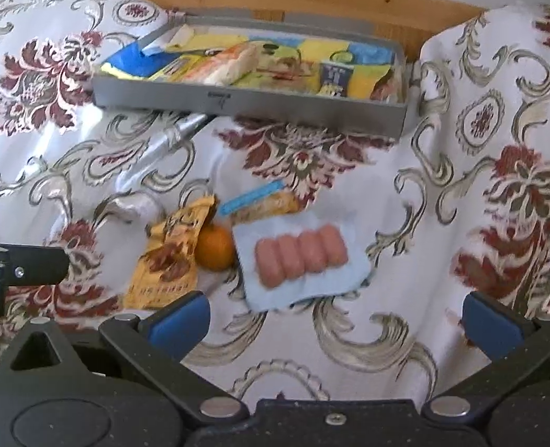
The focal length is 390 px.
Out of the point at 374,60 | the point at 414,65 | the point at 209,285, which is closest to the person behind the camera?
the point at 209,285

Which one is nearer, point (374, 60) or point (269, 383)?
point (269, 383)

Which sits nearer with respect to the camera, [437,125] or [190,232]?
[190,232]

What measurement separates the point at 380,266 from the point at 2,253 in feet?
0.793

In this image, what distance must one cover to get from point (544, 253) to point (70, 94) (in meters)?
0.491

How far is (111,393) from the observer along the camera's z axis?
6.0 cm

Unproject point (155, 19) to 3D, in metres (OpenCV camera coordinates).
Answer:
(-0.191, -0.300, 0.513)

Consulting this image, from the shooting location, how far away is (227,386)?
7.96 inches

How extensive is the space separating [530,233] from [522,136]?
8.6 centimetres

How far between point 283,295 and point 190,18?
504 mm

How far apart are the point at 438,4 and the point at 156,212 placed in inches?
18.86

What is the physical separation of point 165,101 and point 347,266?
26.2cm

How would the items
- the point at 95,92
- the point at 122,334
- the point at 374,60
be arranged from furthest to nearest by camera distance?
the point at 374,60
the point at 95,92
the point at 122,334

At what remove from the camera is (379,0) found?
492 mm

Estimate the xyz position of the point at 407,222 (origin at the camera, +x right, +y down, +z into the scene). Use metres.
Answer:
(0.105, 0.000, 0.300)

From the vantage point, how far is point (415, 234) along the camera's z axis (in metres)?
0.295

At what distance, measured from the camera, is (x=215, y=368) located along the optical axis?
21.4cm

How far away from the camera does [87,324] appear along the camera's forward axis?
0.226m

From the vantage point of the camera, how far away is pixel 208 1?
54.9cm

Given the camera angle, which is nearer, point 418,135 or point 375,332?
point 375,332

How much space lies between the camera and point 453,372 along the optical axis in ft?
0.583

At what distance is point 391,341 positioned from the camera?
22.1 centimetres

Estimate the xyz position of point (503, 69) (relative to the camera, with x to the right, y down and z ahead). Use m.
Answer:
(0.219, -0.150, 0.312)
